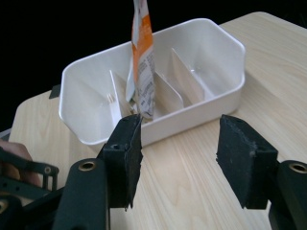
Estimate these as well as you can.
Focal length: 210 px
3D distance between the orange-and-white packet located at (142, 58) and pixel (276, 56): 251 millimeters
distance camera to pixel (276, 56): 358 millimeters
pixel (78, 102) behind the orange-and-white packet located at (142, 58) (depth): 44 millimeters
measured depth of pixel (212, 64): 343 millimeters
